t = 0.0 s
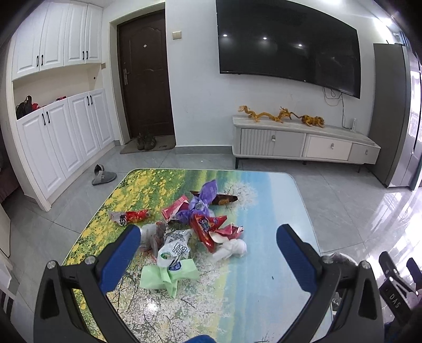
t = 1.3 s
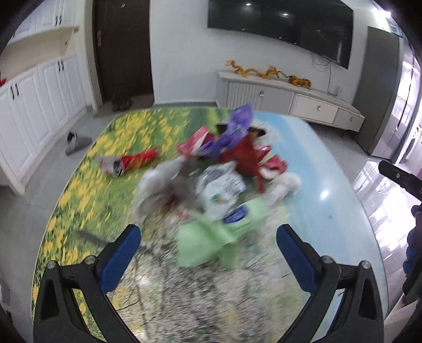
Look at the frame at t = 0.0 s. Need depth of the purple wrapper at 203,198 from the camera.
35.7 cm

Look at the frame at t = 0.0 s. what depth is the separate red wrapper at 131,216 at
35.8 cm

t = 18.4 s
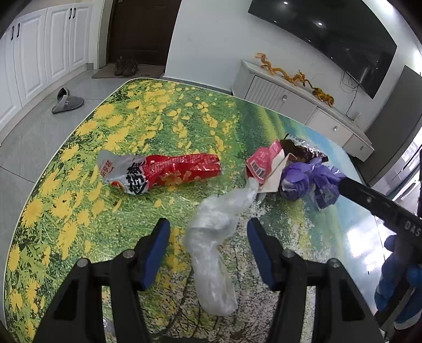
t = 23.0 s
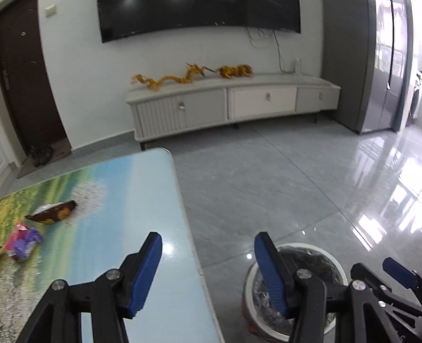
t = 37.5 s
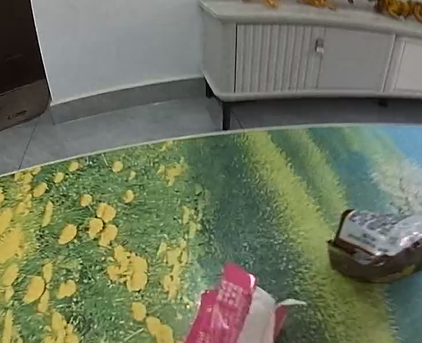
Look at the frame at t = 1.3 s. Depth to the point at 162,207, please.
21.0 cm

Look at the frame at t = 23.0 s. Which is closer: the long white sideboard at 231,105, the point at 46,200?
the point at 46,200

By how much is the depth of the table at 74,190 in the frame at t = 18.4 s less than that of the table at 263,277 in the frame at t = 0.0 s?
12.0 cm

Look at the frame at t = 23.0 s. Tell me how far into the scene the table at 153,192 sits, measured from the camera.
32.8 cm

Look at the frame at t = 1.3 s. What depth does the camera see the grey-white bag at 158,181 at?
20.3 cm

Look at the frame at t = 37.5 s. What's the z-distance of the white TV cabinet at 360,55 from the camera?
112.9 cm

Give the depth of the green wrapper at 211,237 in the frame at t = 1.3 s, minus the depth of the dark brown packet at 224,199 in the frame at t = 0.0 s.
-24.7 cm

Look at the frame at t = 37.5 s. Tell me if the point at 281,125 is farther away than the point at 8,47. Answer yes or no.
no

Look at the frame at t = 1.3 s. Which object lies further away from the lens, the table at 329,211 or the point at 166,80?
the point at 166,80

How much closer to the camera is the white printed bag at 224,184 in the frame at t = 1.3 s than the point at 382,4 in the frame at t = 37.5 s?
101.5 cm

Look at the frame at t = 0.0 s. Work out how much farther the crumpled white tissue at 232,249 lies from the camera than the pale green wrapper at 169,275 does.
4.9 cm

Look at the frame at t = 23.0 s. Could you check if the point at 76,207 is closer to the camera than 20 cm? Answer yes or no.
no

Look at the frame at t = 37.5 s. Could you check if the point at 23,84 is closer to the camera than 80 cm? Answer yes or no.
no

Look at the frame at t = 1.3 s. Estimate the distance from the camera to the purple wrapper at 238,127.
23.4 cm

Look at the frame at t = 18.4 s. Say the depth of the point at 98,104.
95.3 cm

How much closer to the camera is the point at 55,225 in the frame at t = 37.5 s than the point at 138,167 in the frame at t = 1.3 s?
3.5 cm

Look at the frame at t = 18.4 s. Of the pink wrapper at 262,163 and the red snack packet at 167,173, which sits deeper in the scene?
the pink wrapper

